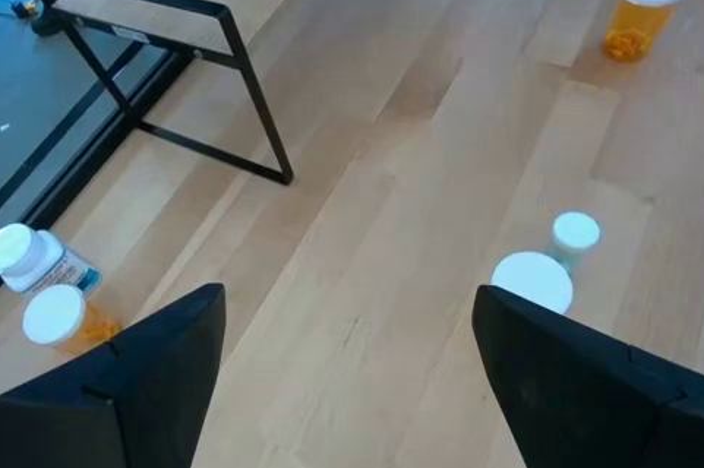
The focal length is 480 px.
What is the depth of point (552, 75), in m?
0.44
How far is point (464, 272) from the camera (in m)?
0.36
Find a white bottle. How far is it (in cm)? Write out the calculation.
Pixel: (27, 256)
Edges: (19, 293), (59, 241)
Apparent size = √((59 − 19)² + (293 − 241)²) = 66 px
True size ≈ 4.9 cm
Depth = focal length × true size ÷ apparent size = 480 × 4.9 ÷ 66 = 35.6 cm
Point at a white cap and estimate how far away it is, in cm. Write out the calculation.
Pixel: (56, 309)
Edges: (44, 344), (64, 284)
Apparent size = √((64 − 44)² + (344 − 284)²) = 63 px
True size ≈ 4.4 cm
Depth = focal length × true size ÷ apparent size = 480 × 4.4 ÷ 63 = 33.5 cm
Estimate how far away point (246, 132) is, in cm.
48.0
